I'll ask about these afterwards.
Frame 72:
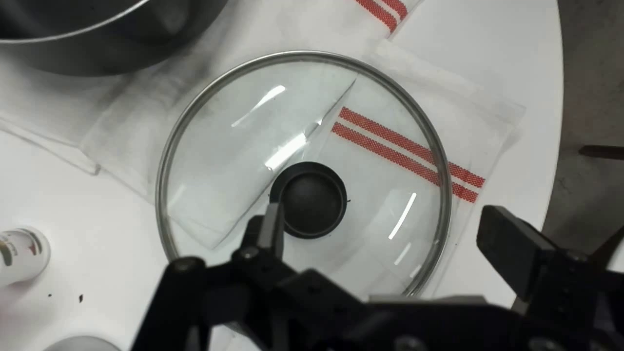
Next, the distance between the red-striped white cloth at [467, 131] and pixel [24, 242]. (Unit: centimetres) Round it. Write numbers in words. thirty-seven centimetres
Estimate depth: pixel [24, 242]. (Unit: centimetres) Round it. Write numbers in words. twenty-seven centimetres
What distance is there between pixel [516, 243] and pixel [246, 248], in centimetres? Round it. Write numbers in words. ten centimetres
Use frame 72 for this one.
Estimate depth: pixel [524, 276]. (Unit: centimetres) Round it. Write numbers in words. thirteen centimetres
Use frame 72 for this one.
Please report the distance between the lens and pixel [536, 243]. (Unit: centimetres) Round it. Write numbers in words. thirteen centimetres
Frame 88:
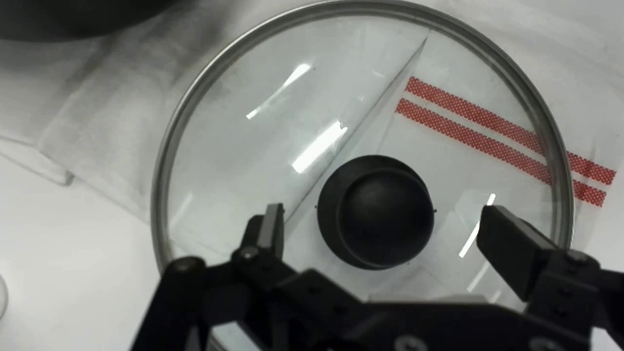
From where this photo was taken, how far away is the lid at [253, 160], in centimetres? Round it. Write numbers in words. twenty-two centimetres
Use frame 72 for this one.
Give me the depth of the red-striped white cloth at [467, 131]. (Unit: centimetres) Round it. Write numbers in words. thirty-two centimetres
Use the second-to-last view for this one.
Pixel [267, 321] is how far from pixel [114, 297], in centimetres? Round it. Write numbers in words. twenty-five centimetres
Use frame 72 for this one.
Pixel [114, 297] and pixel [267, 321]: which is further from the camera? pixel [114, 297]
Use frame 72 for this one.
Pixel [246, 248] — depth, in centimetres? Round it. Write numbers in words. twelve centimetres
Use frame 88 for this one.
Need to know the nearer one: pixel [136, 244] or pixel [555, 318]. pixel [555, 318]
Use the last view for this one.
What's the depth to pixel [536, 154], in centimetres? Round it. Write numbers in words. twenty-three centimetres
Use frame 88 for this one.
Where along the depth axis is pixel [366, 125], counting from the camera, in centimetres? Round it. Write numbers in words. twenty-two centimetres
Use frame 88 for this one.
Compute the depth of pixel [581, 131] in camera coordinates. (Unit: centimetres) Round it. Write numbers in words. twenty-three centimetres
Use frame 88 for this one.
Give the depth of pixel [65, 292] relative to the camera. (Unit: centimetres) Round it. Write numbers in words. twenty-two centimetres
